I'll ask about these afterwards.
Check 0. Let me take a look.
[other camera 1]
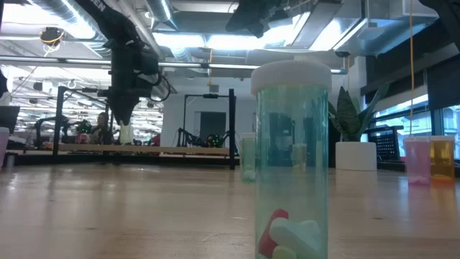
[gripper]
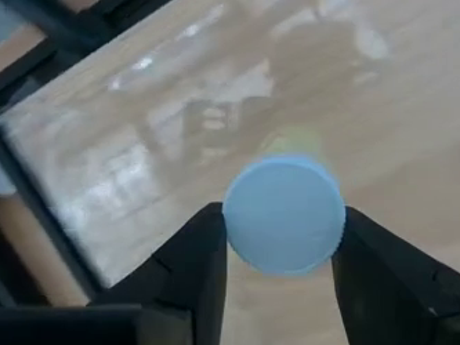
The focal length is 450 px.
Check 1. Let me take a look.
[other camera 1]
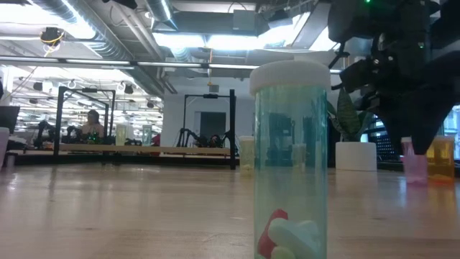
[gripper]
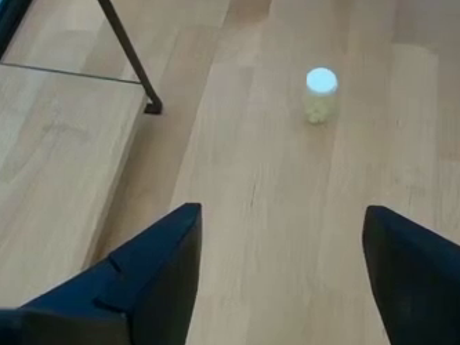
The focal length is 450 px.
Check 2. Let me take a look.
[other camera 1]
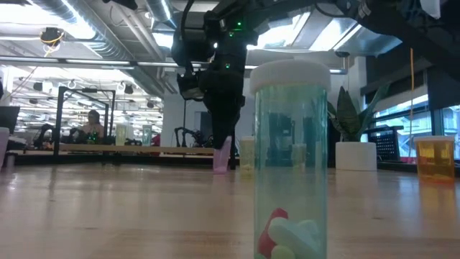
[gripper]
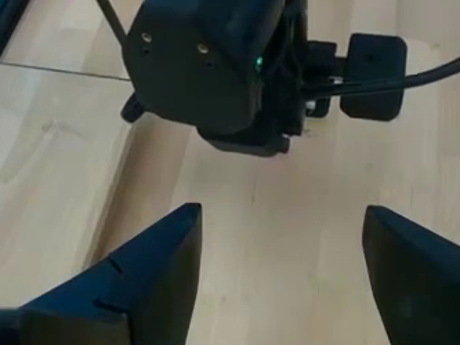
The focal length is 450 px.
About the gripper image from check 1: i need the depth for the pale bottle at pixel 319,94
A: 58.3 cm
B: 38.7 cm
B
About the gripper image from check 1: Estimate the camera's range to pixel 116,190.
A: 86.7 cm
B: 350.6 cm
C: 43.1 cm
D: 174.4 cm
C
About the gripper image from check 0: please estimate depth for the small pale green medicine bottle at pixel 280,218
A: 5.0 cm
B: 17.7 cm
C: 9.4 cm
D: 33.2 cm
C
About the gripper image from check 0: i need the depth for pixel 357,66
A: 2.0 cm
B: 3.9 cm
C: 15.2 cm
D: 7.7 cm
C
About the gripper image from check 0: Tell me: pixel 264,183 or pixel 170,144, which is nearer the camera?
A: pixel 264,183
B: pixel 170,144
A
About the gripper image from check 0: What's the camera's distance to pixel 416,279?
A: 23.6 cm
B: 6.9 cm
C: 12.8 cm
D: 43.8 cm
B
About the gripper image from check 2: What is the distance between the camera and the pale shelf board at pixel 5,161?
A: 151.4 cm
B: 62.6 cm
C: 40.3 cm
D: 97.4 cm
C
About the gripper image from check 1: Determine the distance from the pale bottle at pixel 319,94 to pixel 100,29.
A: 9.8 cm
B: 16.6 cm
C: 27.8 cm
C
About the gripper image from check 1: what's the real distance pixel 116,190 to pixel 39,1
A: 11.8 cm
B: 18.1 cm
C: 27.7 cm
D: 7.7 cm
C
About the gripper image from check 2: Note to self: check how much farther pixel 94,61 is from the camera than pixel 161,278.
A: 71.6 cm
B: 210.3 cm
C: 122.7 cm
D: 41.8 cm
D
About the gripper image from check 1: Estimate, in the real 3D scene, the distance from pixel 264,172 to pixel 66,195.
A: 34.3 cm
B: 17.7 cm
B
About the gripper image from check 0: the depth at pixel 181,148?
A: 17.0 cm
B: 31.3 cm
A
